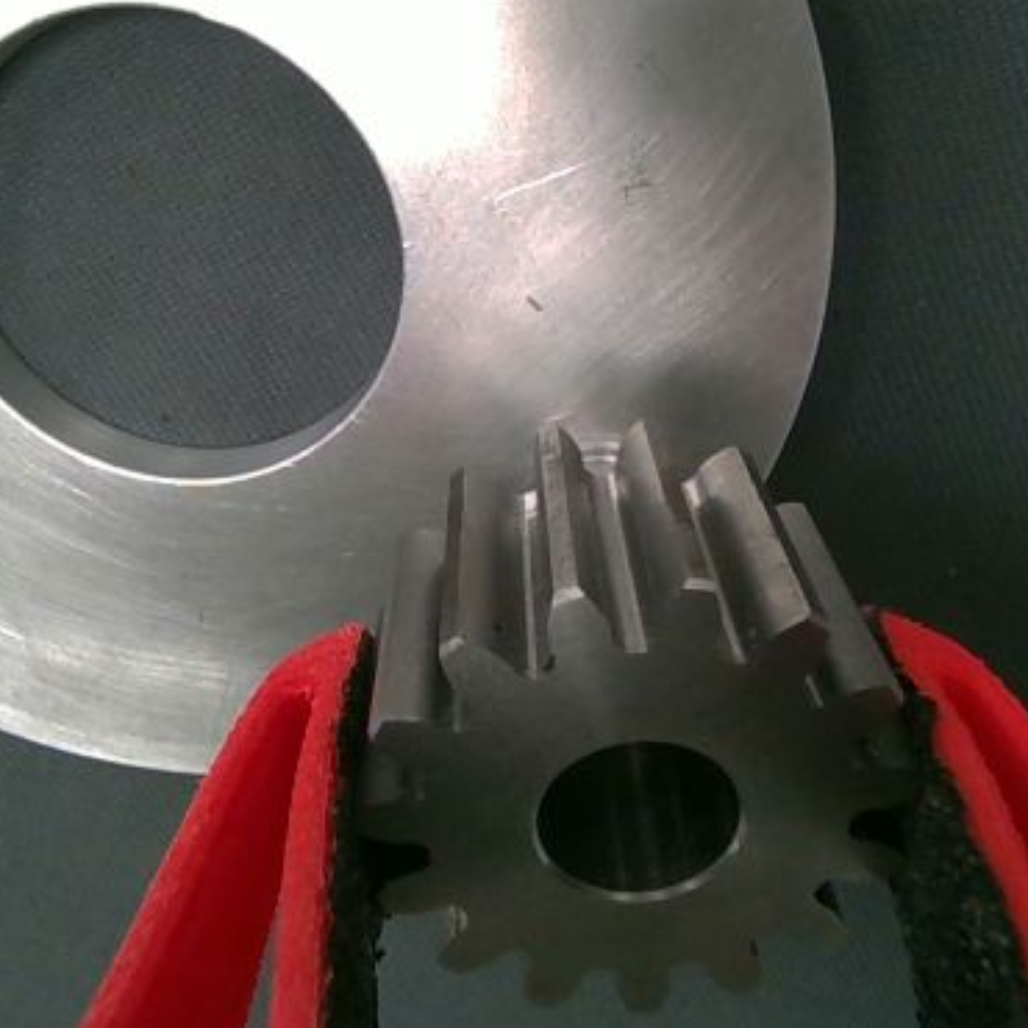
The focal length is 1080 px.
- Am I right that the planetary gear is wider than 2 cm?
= yep
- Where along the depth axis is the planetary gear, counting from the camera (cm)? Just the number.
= 8.7
